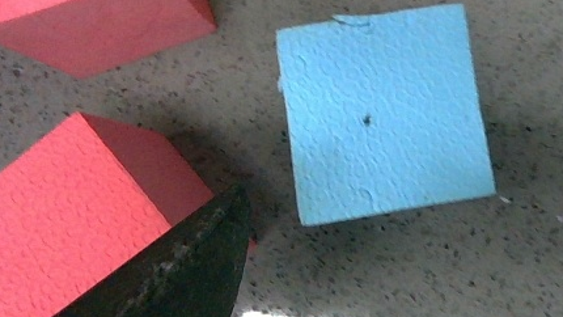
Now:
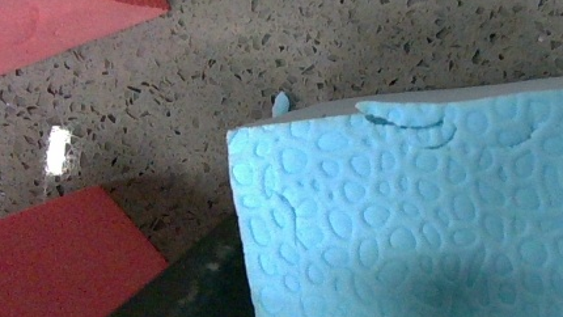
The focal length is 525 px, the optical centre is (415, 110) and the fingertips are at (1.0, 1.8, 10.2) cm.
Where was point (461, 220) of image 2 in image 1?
[378, 63]
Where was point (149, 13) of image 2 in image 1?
[207, 29]
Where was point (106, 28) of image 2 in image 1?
[180, 37]
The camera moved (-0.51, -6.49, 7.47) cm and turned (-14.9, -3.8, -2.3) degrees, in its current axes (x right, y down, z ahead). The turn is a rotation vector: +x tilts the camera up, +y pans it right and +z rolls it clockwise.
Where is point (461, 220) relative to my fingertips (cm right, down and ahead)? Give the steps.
In image 1: (378, 63)
Lens distortion: small
With the camera's turn undone = (378, 63) rotated by (14.9, 3.8, 2.3) degrees = (417, -82)
Parallax in y = -82 - 220 = -302 px
Pixels from centre = -82 - 110 = -192 px
Depth = (focal length · move down - pixels from centre · move ahead) / parallax = (525 · (-6.49) - (-192) · 7.47) / (-302) = (-3407.25 - (-1434.24)) / (-302) = -1973.01 / (-302) = 6.5 cm
Right of the camera = (x - centre x) · depth / focal length = (461 - 415) · 6.5 / 525 = 0.6 cm
Down from the camera = (y - centre y) · depth / focal length = (220 - 110) · 6.5 / 525 = 1.4 cm
Offset = (right, down, depth) - fingertips = (0.6, 1.4, 6.5) - (1.0, 1.8, 10.2) = (-0.4, -0.4, -3.7) cm
Is that point where the fingertips would close? no
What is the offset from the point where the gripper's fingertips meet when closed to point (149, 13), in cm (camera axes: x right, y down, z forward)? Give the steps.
In image 1: (207, 29)
Lens distortion: small
With the camera's turn undone = (207, 29) rotated by (14.9, 3.8, 2.3) degrees = (238, -125)
Parallax in y = -125 - 13 = -138 px
Pixels from centre = -125 - 110 = -235 px
Depth = (focal length · move down - pixels from centre · move ahead) / parallax = (525 · (-6.49) - (-235) · 7.47) / (-138) = (-3407.25 - (-1755.45)) / (-138) = -1651.8 / (-138) = 12.0 cm
Right of the camera = (x - centre x) · depth / focal length = (149 - 415) · 12.0 / 525 = -6.1 cm
Down from the camera = (y - centre y) · depth / focal length = (13 - 110) · 12.0 / 525 = -2.2 cm
Offset = (right, down, depth) - fingertips = (-6.1, -2.2, 12.0) - (1.0, 1.8, 10.2) = (-7.1, -4.0, 1.8) cm
Is that point where the fingertips would close? no
